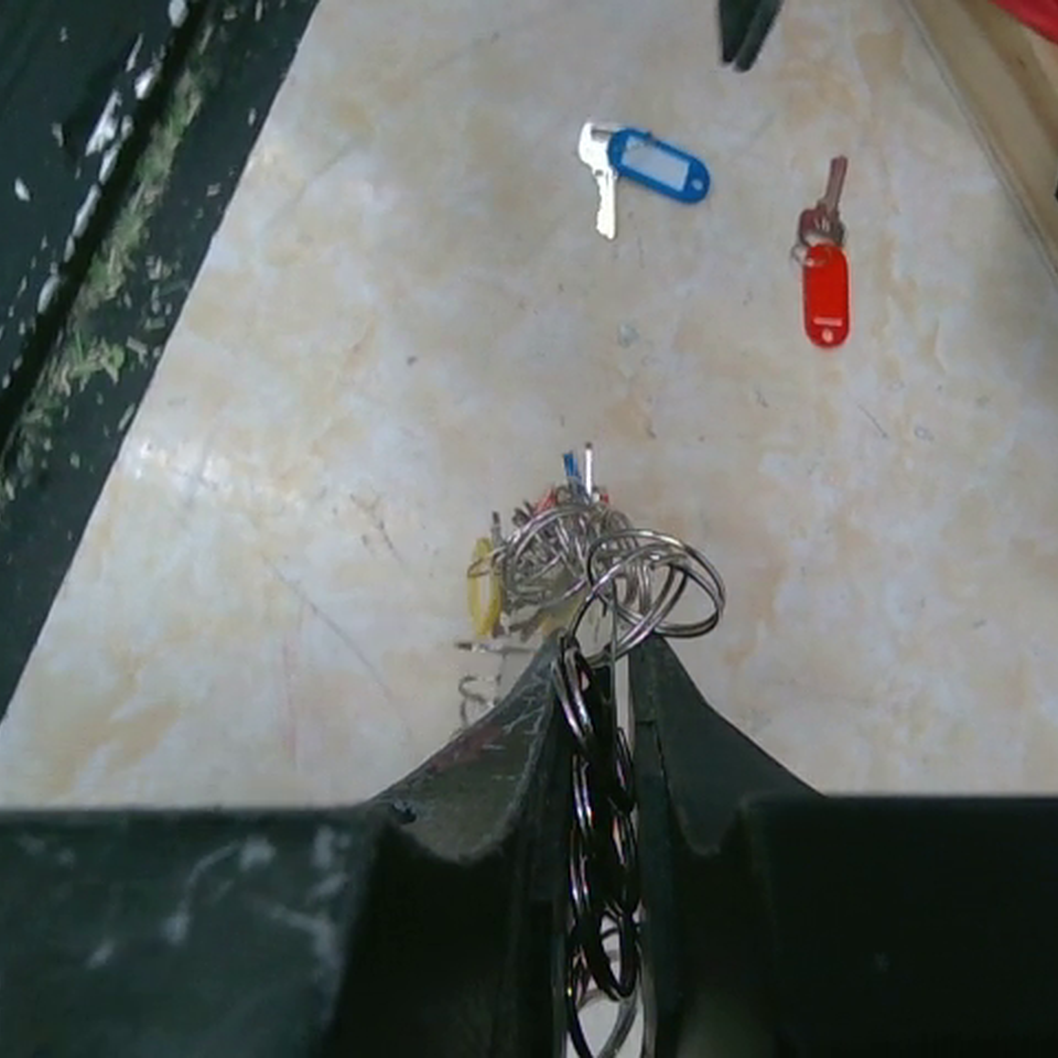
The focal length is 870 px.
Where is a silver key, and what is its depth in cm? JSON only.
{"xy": [598, 133], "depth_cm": 37.6}
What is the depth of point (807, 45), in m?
0.41
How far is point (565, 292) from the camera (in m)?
0.36
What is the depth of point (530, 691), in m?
0.12
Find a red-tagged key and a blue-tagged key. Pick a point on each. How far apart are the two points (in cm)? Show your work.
Red-tagged key: pixel (823, 265), depth ≈ 39.4 cm
Blue-tagged key: pixel (642, 159), depth ≈ 37.7 cm
Difference across the image ≈ 9.2 cm
Depth difference = 39.4 − 37.7 = 1.7 cm
Distance = √(difference across the image² + depth difference²) = √(9.2² + 1.7²) = 9.4 cm
